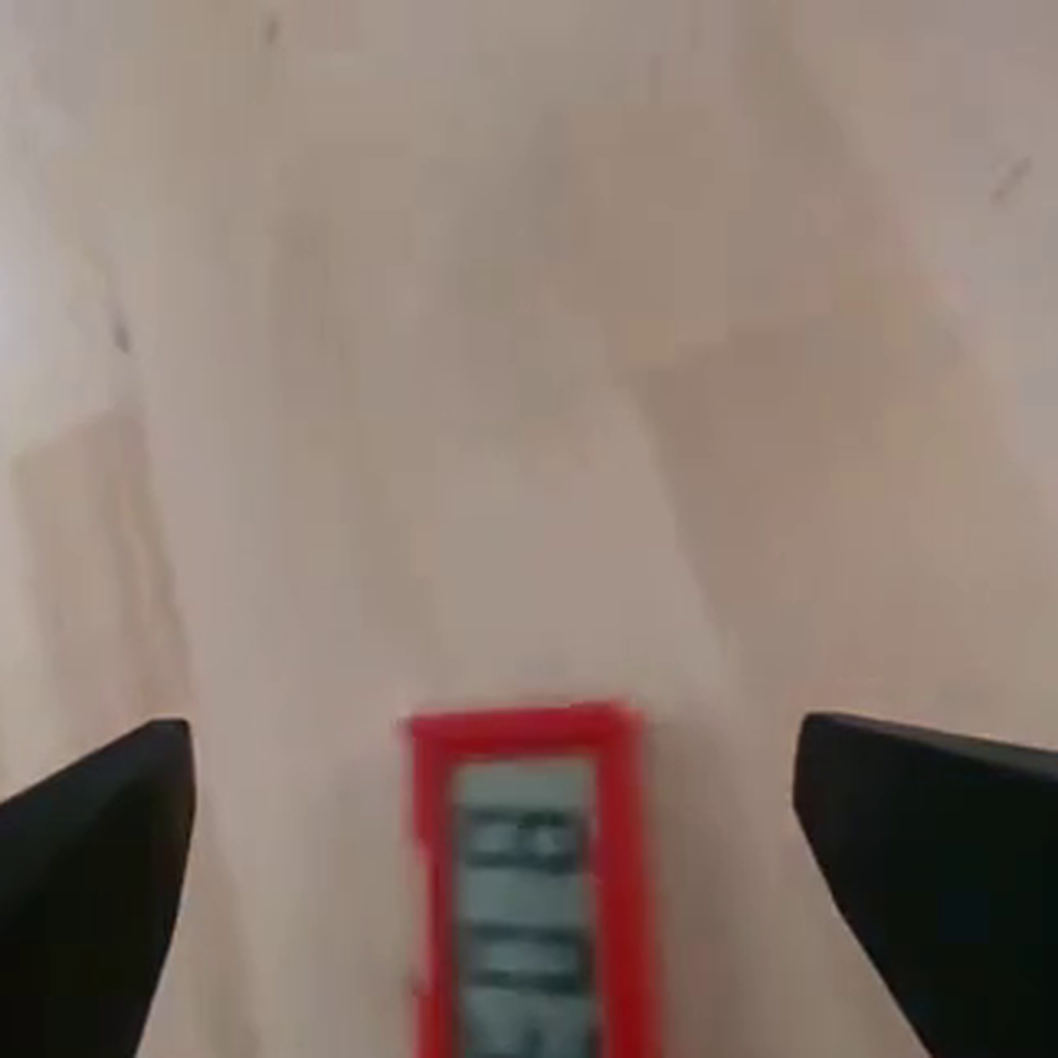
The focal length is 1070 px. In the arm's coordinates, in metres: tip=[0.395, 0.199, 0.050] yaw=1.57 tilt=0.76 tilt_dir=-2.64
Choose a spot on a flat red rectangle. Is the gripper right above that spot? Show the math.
Flat red rectangle: pixel (525, 935)
Going straight down, the gripper lands at: (621, 804)
Error right in the image ≈ -0.014 m
Error up in the image ≈ -0.018 m
Image right, in the arm's axes = (cos(yaw), sin(yaw)) = (cos(1.57), sin(1.57)) = (0.001, 1.000)
Image up, in the arm's axes = (-sin(yaw), cos(yaw)) = (-1.000, 0.001)
Move = error right × image right + error up × image up = -0.014 × (0.001, 1.000) + (-0.018) × (-1.000, 0.001) = (0.018, -0.014) m
Goal = tip + move = (0.395, 0.199) + (0.018, -0.014) = (0.413, 0.185) m
Distance to move = √(0.018² + (-0.014)²) = 0.023 m
Lined up (within 0.02 m)? 0.023 ≥ 0.02, so no
